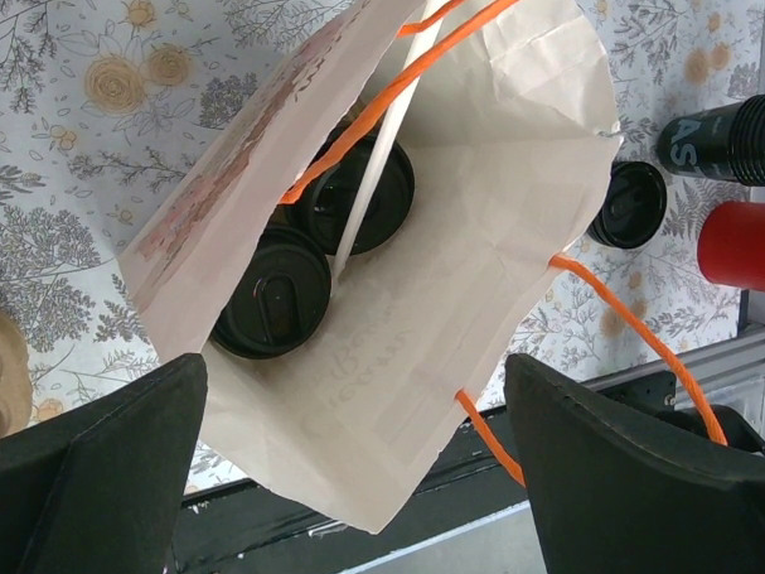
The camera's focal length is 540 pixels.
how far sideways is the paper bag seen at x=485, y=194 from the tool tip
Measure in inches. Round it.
right 3
